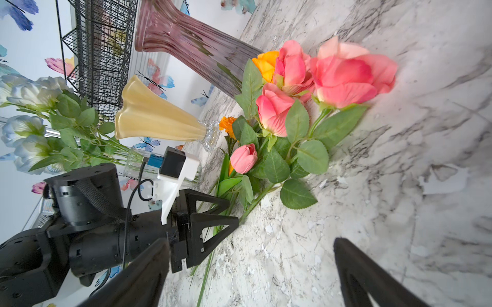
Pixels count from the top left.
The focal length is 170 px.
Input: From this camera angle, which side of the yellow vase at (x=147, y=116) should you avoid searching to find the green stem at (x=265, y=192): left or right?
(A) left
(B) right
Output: A
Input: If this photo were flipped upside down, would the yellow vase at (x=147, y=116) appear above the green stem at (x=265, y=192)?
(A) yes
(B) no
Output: B
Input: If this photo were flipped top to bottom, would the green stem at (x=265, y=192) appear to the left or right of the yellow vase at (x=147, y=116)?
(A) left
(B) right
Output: B
